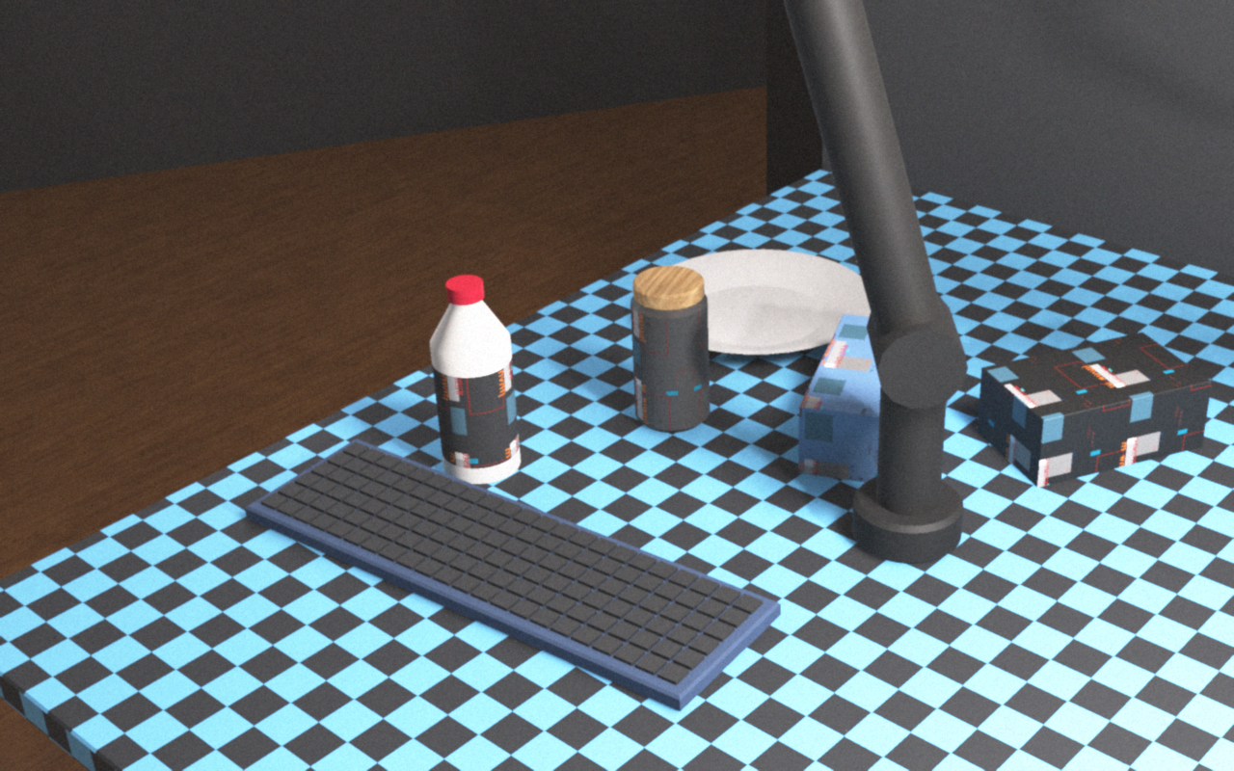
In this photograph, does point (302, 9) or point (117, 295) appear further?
point (302, 9)

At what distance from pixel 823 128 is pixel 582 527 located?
1.243 ft

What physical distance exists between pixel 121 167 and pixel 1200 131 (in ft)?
11.326

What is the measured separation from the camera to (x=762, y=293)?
1689 millimetres

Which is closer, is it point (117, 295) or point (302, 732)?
point (302, 732)

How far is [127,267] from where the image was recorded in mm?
3990

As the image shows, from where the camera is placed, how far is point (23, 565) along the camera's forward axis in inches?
114.79

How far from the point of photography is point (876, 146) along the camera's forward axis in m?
1.131

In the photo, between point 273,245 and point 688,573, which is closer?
point 688,573

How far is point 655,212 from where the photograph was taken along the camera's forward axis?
413.8cm

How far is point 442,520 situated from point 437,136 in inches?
136.01

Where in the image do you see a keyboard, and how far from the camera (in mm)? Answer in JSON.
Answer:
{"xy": [521, 571], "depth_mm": 1265}

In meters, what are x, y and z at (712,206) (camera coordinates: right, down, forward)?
(0.239, -0.445, 4.154)

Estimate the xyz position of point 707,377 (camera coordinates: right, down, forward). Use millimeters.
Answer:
(79, -7, 1456)

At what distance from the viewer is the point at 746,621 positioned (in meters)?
1.204

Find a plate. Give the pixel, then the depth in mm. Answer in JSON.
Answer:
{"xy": [775, 300], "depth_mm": 1674}

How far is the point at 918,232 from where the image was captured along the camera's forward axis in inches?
46.26

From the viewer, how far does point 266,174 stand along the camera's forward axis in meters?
4.472

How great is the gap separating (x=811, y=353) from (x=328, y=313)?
230.2 centimetres
